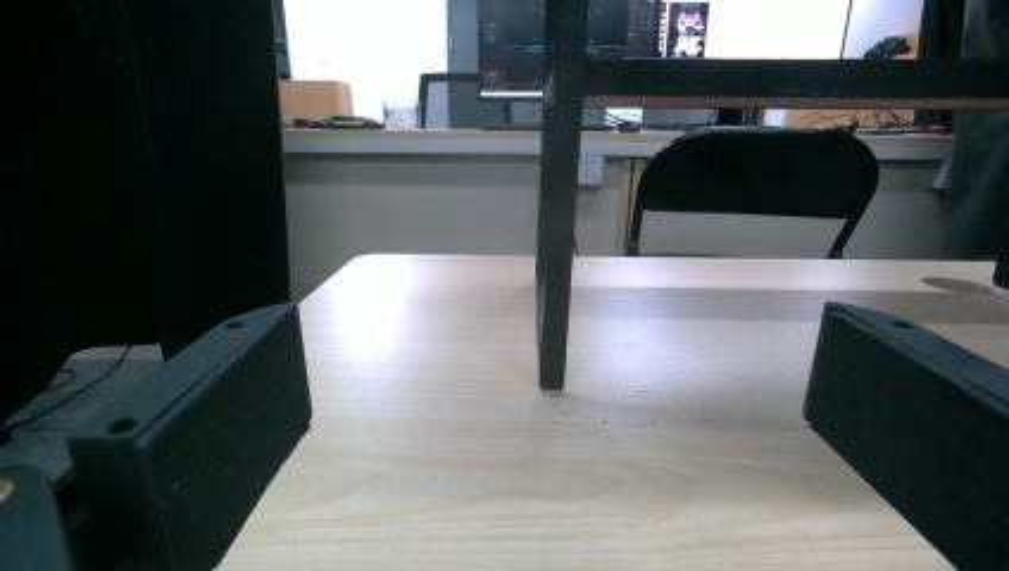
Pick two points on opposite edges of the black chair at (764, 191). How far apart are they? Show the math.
True size ≈ 44.2 cm
Edges: (640, 188), (875, 194)
Size in the image = √((875 - 640)² + (194 - 188)²) = 235 px
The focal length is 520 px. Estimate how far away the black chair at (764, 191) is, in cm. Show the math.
Depth = focal length × true size / size in the image = 520 × 44.2 / 235 = 97.8 cm
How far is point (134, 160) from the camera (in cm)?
113.8
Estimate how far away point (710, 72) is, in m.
0.257
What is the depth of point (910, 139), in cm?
138.0
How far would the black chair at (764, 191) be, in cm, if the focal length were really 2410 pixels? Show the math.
Depth = focal length × true size / size in the image = 2410 × 44.2 / 235 = 453.3 cm
